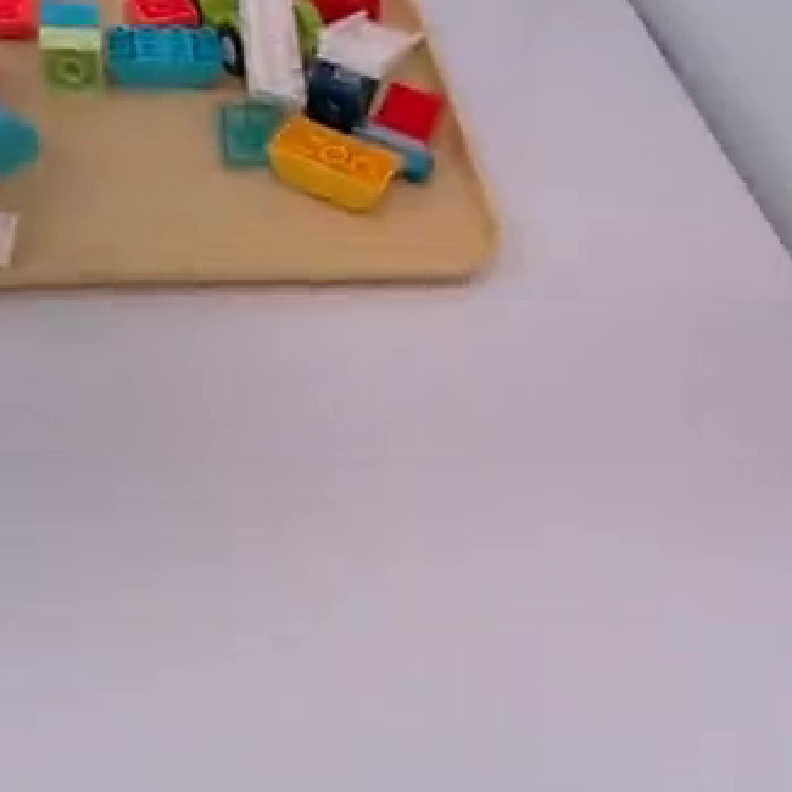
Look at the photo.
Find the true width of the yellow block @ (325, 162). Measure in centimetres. 3.8 cm
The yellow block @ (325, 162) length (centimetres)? 6.5 cm
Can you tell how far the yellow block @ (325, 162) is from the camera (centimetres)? 50.7 cm
